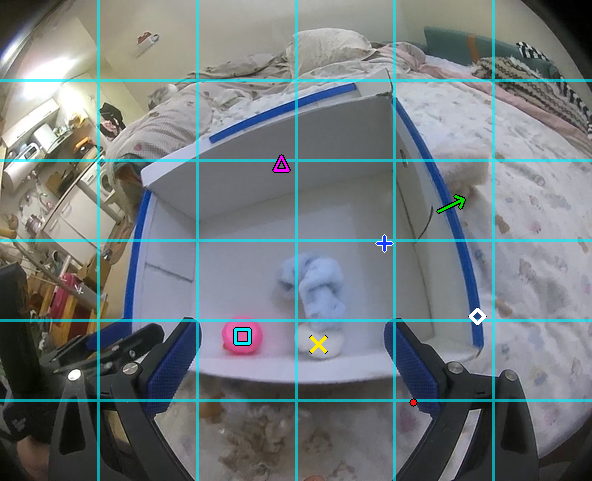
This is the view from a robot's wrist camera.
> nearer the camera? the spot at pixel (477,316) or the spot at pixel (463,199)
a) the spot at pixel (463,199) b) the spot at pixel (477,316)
b) the spot at pixel (477,316)
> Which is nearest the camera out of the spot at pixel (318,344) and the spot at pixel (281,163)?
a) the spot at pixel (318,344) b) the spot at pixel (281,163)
a) the spot at pixel (318,344)
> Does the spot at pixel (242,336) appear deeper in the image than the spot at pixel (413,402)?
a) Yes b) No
a) Yes
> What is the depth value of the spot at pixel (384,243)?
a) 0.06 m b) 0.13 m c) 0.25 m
c) 0.25 m
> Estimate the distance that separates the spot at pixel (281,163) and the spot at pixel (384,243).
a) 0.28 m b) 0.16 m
b) 0.16 m
